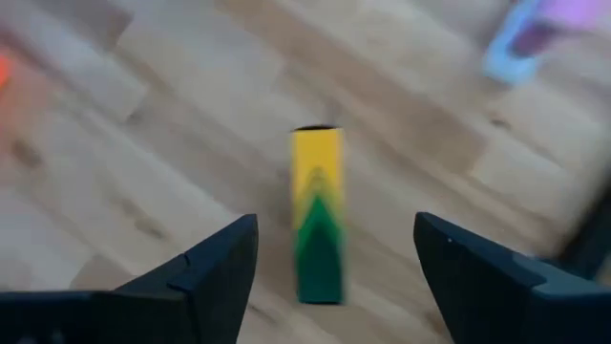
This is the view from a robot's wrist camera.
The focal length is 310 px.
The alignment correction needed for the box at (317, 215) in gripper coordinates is 0.7 centimetres left and 3.0 centimetres down.
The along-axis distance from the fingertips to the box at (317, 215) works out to 6.2 centimetres.
